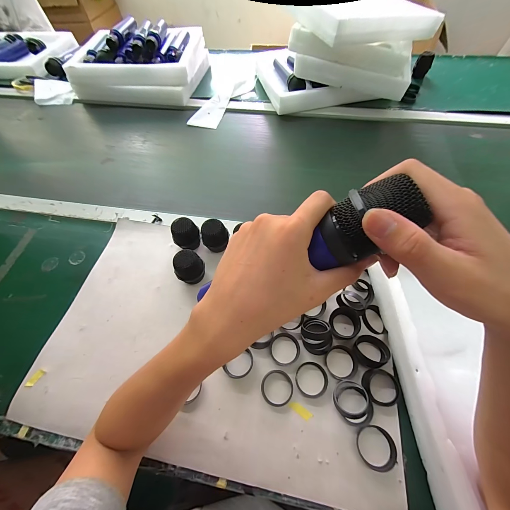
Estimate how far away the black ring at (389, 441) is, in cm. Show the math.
Edge pixels: (375, 424), (375, 471)
True size ≈ 5.7 cm
Size in pixels = 471 - 424 = 47 px
Focal length ≈ 230 px
Depth = focal length * true size / size in pixels = 230 * 5.7 / 47 = 27.9 cm
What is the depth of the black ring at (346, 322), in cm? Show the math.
Edge pixels: (344, 306), (344, 340)
True size ≈ 5.2 cm
Size in pixels = 340 - 306 = 34 px
Depth = focal length * true size / size in pixels = 230 * 5.2 / 34 = 35.2 cm
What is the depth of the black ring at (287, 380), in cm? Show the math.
Edge pixels: (277, 369), (277, 407)
True size ≈ 5.2 cm
Size in pixels = 407 - 369 = 38 px
Depth = focal length * true size / size in pixels = 230 * 5.2 / 38 = 31.5 cm
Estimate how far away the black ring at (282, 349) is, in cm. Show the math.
Edge pixels: (284, 332), (284, 366)
True size ≈ 4.9 cm
Size in pixels = 366 - 332 = 34 px
Depth = focal length * true size / size in pixels = 230 * 4.9 / 34 = 33.1 cm
